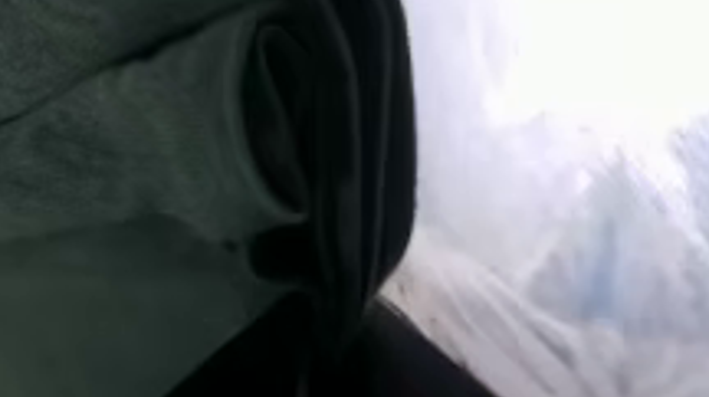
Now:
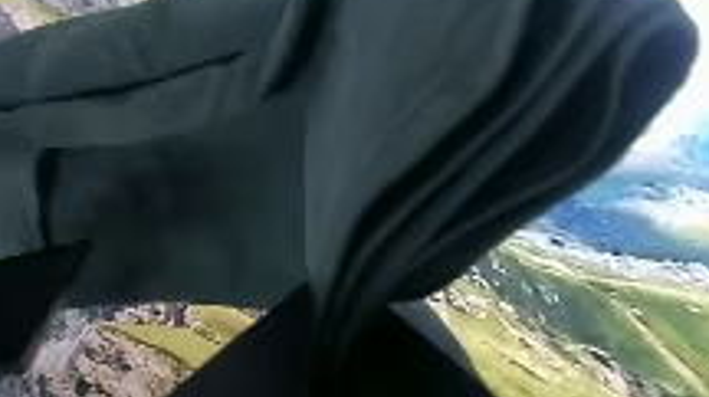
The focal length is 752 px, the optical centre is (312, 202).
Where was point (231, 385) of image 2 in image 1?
on the gripper
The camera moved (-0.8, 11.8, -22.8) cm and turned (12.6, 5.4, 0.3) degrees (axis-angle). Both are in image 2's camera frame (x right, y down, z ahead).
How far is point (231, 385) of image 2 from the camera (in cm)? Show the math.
In image 1: it moves with the camera, so can't triangulate
Estimated depth: about 13.2 cm
